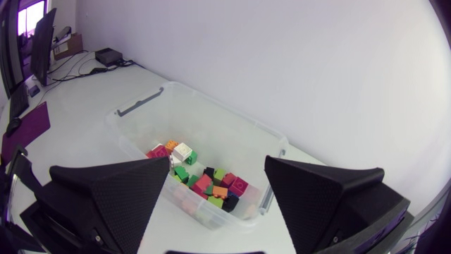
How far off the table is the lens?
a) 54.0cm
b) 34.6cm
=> b) 34.6cm
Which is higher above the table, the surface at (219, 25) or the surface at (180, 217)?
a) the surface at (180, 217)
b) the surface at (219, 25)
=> b) the surface at (219, 25)
